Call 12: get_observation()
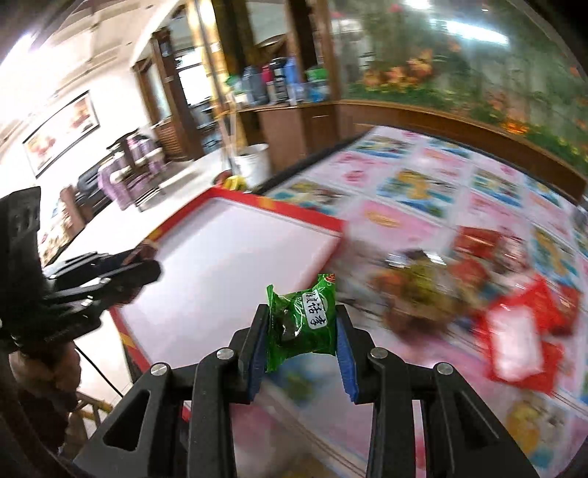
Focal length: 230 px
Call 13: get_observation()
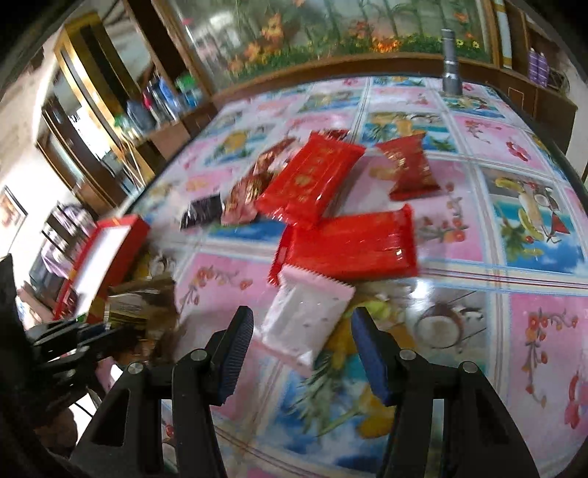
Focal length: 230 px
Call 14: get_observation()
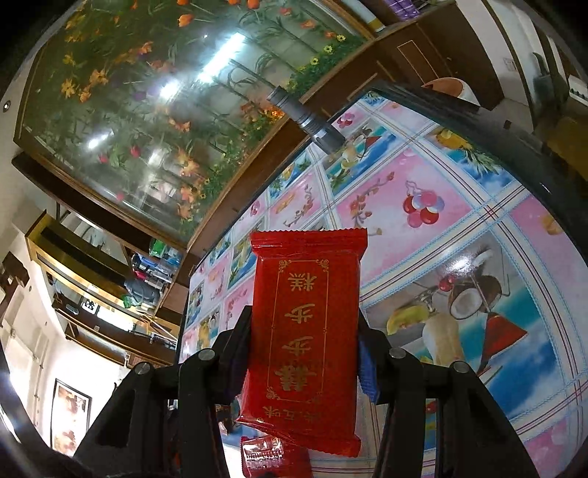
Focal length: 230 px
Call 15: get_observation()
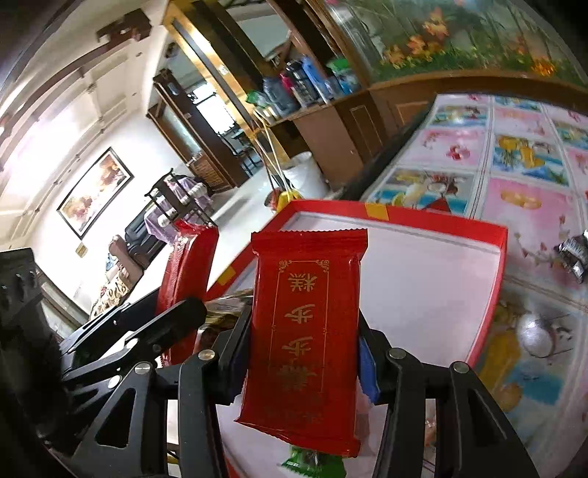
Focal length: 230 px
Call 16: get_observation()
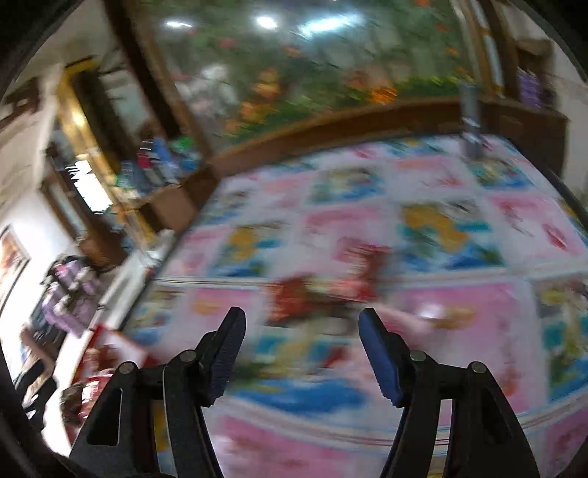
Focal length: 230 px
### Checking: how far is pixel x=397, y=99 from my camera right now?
36.5 inches

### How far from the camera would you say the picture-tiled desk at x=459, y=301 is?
6.7 inches

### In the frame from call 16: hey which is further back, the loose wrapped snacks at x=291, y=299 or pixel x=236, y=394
the loose wrapped snacks at x=291, y=299

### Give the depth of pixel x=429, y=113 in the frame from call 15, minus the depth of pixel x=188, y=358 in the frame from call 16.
12.3 inches

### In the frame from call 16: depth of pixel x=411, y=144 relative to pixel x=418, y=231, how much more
6.8 inches

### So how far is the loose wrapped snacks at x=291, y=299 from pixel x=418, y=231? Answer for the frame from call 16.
6.8 inches

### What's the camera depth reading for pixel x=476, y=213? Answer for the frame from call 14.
5.5 inches

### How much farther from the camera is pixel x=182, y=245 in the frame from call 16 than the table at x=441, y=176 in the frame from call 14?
11.5 inches

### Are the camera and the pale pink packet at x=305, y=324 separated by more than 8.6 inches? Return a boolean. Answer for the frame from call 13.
false

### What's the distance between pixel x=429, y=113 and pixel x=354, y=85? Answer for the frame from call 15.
39.5 inches

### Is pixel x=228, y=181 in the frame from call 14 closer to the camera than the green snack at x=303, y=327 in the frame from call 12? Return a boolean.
false

